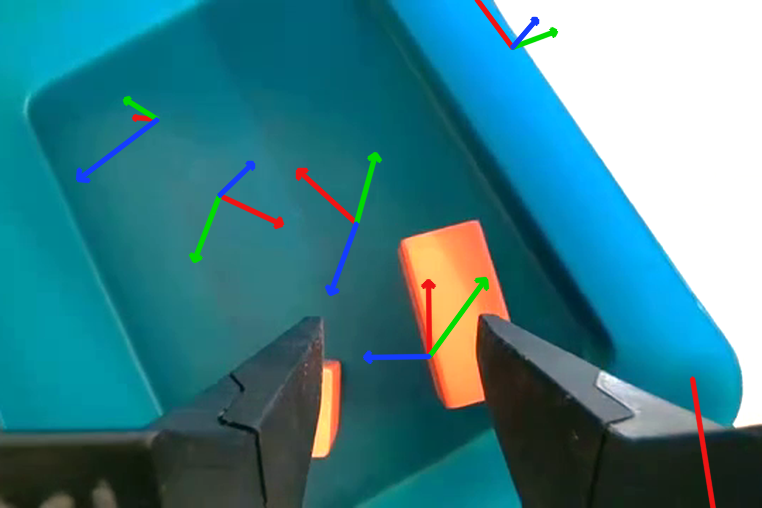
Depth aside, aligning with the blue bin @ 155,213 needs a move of 10.2 cm to the left and 0.2 cm up.
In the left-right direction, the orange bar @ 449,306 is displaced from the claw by 2.0 cm to the right.
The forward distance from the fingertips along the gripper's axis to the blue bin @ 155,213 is 10.1 cm.
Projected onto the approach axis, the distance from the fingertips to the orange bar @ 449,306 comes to 4.5 cm.
